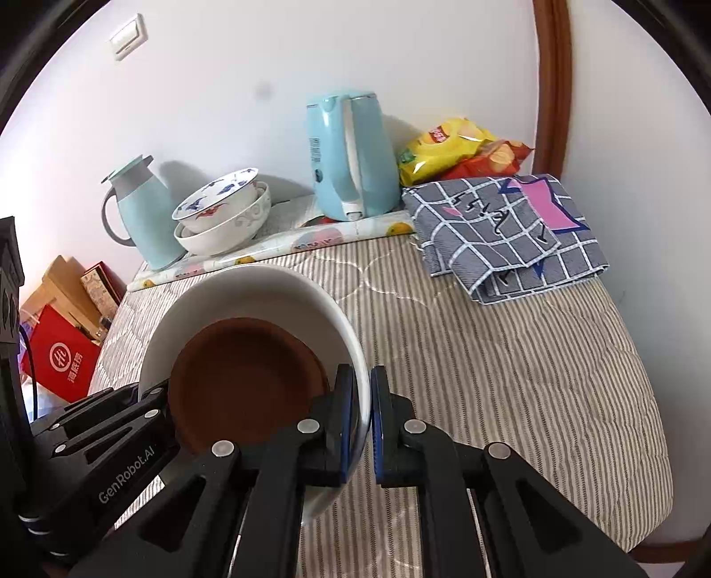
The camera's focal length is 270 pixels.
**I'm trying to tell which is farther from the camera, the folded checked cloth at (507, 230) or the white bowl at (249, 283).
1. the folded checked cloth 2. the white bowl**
1

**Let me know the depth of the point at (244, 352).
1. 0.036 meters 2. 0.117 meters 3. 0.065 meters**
2

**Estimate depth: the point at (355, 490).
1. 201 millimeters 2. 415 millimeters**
1

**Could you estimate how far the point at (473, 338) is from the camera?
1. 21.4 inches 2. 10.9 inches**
2

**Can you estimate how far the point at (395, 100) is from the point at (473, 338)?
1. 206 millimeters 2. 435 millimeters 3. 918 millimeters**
2

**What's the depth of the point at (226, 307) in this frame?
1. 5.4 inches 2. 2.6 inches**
1

